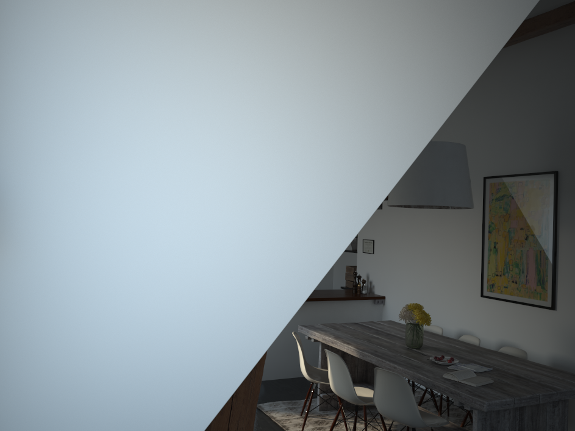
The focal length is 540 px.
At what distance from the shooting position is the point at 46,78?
998 millimetres

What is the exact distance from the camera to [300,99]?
1.23 meters

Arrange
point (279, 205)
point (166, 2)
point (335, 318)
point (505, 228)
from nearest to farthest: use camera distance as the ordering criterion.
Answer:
point (166, 2), point (279, 205), point (505, 228), point (335, 318)

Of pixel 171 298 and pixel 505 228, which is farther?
pixel 505 228

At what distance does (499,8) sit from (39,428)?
151 centimetres

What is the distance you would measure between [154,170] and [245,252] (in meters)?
0.26

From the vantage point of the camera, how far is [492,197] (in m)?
5.24

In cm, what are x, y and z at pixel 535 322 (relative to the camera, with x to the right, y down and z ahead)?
(218, 94, 480)

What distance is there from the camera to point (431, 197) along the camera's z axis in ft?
13.7

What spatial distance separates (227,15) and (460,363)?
357cm

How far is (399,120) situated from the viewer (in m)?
1.35

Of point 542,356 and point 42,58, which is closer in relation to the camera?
point 42,58

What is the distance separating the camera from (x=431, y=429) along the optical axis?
3870mm

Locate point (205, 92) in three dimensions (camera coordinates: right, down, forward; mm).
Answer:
(-173, -259, 1133)

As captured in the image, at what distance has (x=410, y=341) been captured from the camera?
14.6ft

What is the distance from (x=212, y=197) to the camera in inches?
44.9

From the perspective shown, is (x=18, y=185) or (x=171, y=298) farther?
(x=171, y=298)

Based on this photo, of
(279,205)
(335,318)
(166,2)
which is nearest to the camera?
(166,2)

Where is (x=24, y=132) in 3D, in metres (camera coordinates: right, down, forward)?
(-0.48, -0.15, 0.98)

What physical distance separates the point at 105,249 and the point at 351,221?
22.3 inches

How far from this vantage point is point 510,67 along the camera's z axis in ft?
16.9

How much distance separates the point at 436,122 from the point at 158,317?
0.85 meters

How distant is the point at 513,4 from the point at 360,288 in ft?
18.3
